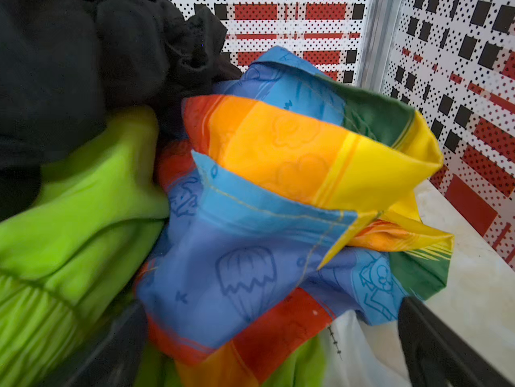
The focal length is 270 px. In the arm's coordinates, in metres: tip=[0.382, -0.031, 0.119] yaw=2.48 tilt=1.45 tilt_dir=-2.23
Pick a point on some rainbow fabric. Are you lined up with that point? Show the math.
Rainbow fabric: pixel (296, 239)
Going straight down, the gripper lands at: (270, 381)
Error right in the image ≈ 0.007 m
Error up in the image ≈ 0.013 m
Image right, in the arm's axes = (cos(yaw), sin(yaw)) = (cos(2.48), sin(2.48)) = (-0.789, 0.614)
Image up, in the arm's axes = (-sin(yaw), cos(yaw)) = (-0.614, -0.789)
Move = error right × image right + error up × image up = 0.007 × (-0.789, 0.614) + 0.013 × (-0.614, -0.789) = (-0.014, -0.006) m
Target = tip + move = (0.382, -0.031) + (-0.014, -0.006) = (0.368, -0.037) m
Length of the move = √((-0.014)² + (-0.006)²) = 0.015 m
Lined up (within 0.02 m)? 0.015 < 0.02, so yes
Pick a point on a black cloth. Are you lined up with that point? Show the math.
Black cloth: pixel (33, 37)
Going straight down, the gripper lands at: (270, 381)
Error right in the image ≈ -0.074 m
Error up in the image ≈ 0.038 m
Image right, in the arm's axes = (cos(yaw), sin(yaw)) = (cos(2.48), sin(2.48)) = (-0.789, 0.614)
Image up, in the arm's axes = (-sin(yaw), cos(yaw)) = (-0.614, -0.789)
Move = error right × image right + error up × image up = -0.074 × (-0.789, 0.614) + 0.038 × (-0.614, -0.789) = (0.035, -0.075) m
Target = tip + move = (0.382, -0.031) + (0.035, -0.075) = (0.417, -0.106) m
Length of the move = √(0.035² + (-0.075)²) = 0.083 m
Lined up (within 0.02 m)? 0.083 ≥ 0.02, so no
